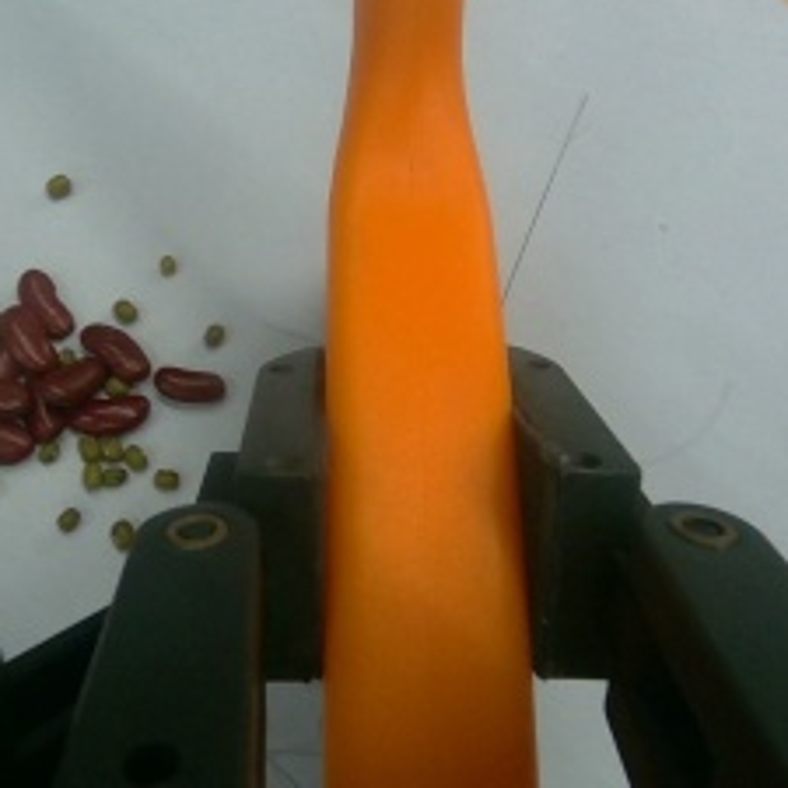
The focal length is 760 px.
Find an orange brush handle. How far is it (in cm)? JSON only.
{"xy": [425, 576], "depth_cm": 8.0}
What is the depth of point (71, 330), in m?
0.161
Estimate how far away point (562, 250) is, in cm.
18.6
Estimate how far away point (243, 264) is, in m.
0.175
